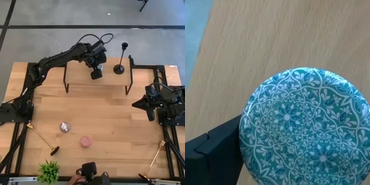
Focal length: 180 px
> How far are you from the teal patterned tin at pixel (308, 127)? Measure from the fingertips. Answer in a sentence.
The gap from the gripper tips to the teal patterned tin at pixel (308, 127) is around 3.3 centimeters.
